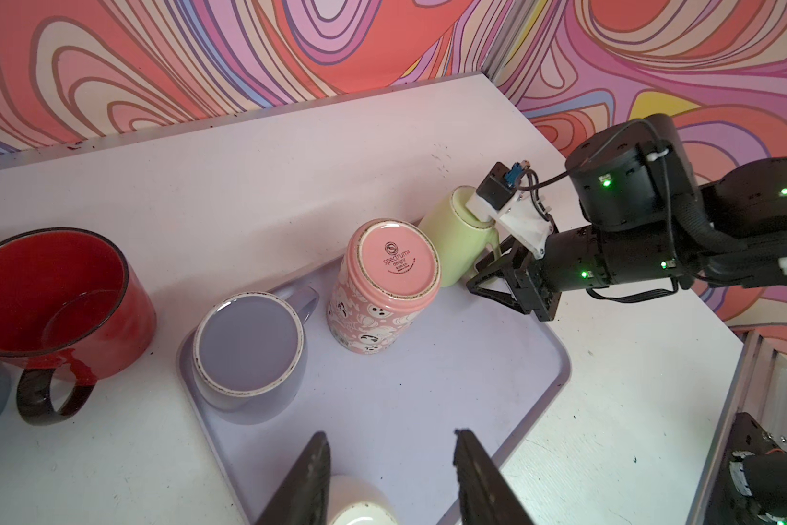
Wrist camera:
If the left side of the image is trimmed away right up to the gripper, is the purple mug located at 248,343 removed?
yes
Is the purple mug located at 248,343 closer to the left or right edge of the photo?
left
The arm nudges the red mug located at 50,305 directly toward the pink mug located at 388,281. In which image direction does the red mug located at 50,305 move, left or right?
right
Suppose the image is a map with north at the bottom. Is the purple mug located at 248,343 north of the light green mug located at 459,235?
yes
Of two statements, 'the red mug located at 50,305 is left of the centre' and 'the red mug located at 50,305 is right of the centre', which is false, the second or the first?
the second
